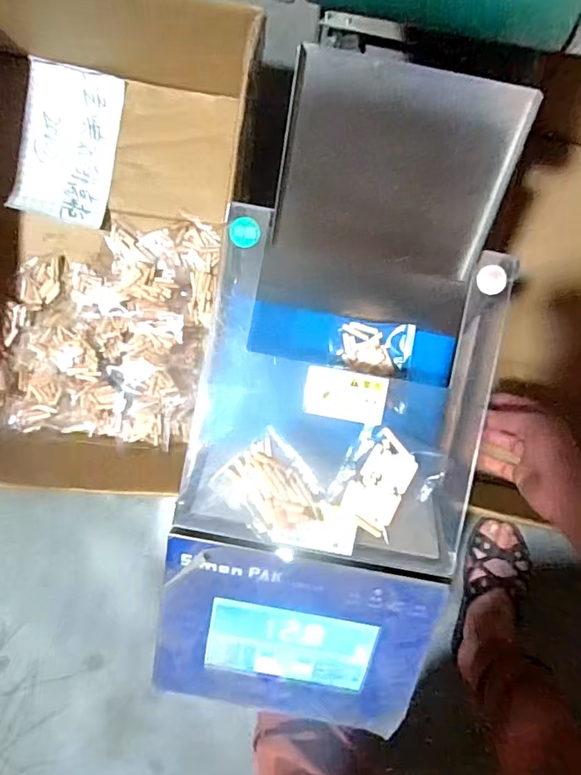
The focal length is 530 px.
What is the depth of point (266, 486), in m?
0.442
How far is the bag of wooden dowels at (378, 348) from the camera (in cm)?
55.8
